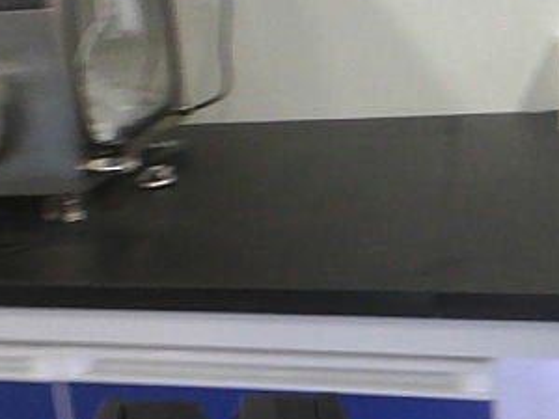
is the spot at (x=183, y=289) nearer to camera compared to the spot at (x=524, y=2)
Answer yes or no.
Yes
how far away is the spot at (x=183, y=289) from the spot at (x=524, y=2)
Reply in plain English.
Estimated: 83 cm.
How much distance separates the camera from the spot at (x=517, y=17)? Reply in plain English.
The camera is 139 cm from the spot at (x=517, y=17).
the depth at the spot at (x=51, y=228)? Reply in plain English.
The spot at (x=51, y=228) sits about 99 cm away.
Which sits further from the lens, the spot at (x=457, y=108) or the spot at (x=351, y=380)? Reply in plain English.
The spot at (x=457, y=108), it's more distant.
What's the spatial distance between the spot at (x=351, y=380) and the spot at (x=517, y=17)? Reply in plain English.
That's roughly 79 cm.
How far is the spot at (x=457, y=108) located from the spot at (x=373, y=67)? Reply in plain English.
Around 14 cm, point to point.
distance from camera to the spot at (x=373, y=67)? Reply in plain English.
It's 146 cm away.
